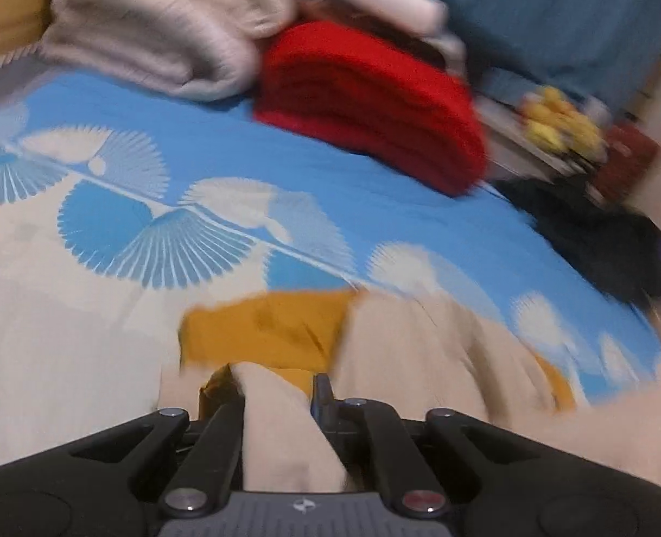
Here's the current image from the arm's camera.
Could you check which is nearer to the camera, the surface at (219,14) or the surface at (610,298)?
surface at (219,14)

What's the camera depth reading for the surface at (495,297) in inches? Digits only.
28.7

Need the farther of the surface at (68,330) and the surface at (499,165) from the camera.
surface at (499,165)

is the camera less than 40 in away from the surface at (38,134)
Yes.

how about the surface at (398,206), is it farther than 20 in from the camera
Yes.

Q: distance between the surface at (495,297) and the surface at (499,165) in inches? Digits only.
31.3

